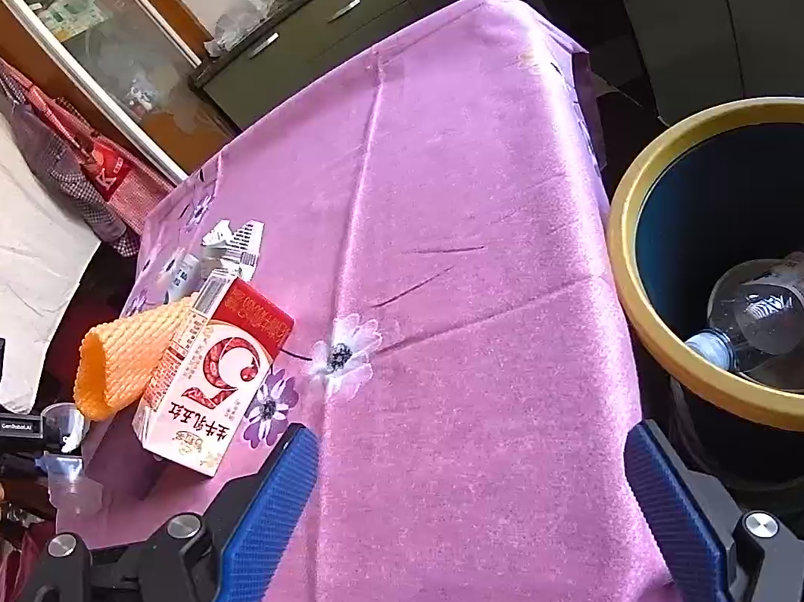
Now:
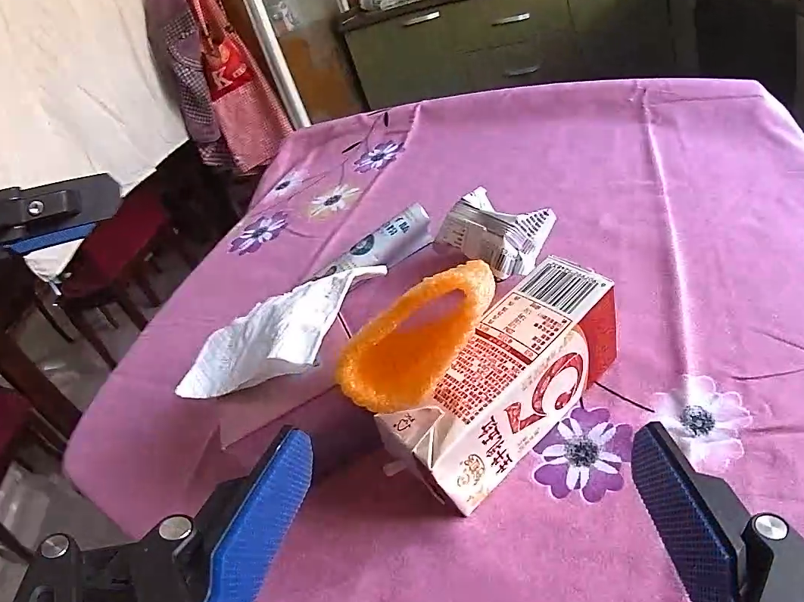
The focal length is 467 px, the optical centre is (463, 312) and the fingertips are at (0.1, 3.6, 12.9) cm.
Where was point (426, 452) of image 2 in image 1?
[143, 439]
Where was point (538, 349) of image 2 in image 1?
[188, 348]
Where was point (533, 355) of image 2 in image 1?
[185, 353]
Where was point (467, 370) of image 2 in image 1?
[158, 377]
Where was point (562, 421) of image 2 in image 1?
[259, 388]
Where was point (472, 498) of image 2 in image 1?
[204, 462]
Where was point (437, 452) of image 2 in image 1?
[146, 437]
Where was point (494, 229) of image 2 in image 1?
[217, 256]
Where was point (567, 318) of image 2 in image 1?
[204, 317]
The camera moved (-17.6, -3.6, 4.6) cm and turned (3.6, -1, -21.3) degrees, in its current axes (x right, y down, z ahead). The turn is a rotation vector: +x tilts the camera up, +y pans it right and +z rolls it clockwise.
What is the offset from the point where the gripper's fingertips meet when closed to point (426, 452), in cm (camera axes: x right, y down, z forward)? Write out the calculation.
In image 1: (143, 439)
Lens distortion: too large to triangulate
Estimated depth ≈ 15.9 cm
Right of the camera = (x - centre x) × depth / focal length = (426 - 463) × 15.9 / 467 = -1.3 cm
Down from the camera = (y - centre y) × depth / focal length = (452 - 312) × 15.9 / 467 = 4.8 cm
From the fingertips = (right, down, depth) - fingertips = (-1.3, 4.8, 15.9) - (0.1, 3.6, 12.9) = (-1.4, 1.2, 3.0) cm
Between the fingers? no
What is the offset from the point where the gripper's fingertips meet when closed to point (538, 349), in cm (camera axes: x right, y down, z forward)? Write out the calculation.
In image 1: (188, 348)
Lens distortion: too large to triangulate
Estimated depth ≈ 17.8 cm
Right of the camera = (x - centre x) × depth / focal length = (538 - 463) × 17.8 / 467 = 2.9 cm
Down from the camera = (y - centre y) × depth / focal length = (349 - 312) × 17.8 / 467 = 1.4 cm
From the fingertips = (right, down, depth) - fingertips = (2.9, 1.4, 17.8) - (0.1, 3.6, 12.9) = (2.8, -2.2, 4.9) cm
Between the fingers? no
